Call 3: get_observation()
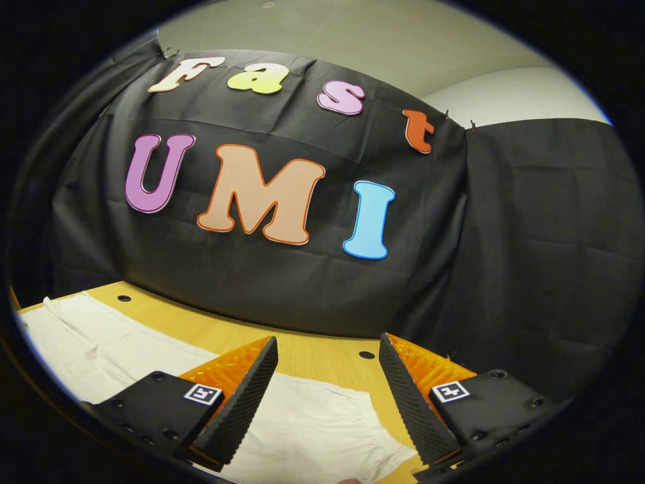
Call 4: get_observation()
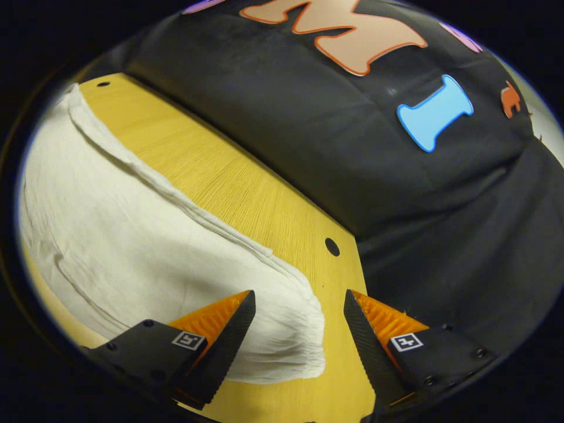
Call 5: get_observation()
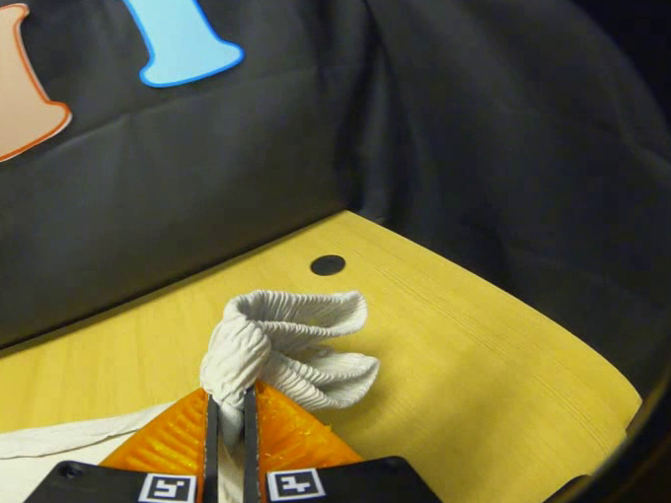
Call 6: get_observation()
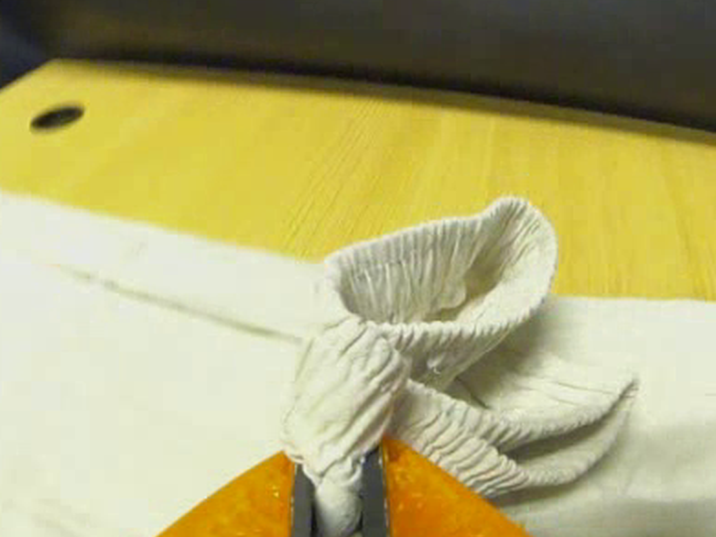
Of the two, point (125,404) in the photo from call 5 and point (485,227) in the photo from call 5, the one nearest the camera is point (125,404) in the photo from call 5.
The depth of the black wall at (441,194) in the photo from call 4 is four hundred seventy millimetres.
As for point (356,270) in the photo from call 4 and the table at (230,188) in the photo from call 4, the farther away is point (356,270) in the photo from call 4.
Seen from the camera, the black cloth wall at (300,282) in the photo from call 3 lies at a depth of six hundred forty-nine millimetres.
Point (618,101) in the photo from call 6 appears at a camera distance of five hundred twenty-three millimetres.
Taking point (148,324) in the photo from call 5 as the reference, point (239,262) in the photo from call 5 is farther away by one hundred thirty-two millimetres.
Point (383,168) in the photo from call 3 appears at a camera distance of seven hundred fifteen millimetres.
